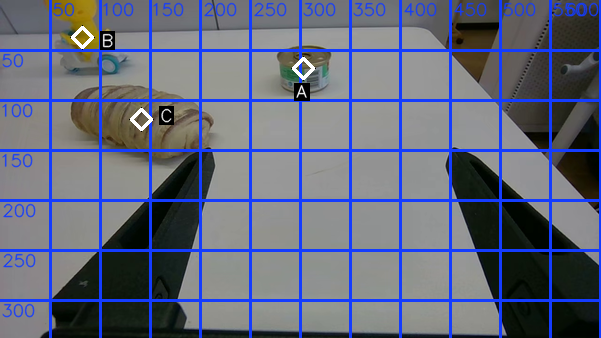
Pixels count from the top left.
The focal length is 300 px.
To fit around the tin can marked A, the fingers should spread 63 millimeters.
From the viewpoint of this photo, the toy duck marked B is 422 millimeters away.
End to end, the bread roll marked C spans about 149 millimeters.
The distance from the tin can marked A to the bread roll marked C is 194 millimeters.
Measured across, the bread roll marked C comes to 67 millimeters.
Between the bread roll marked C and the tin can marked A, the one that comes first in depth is the bread roll.
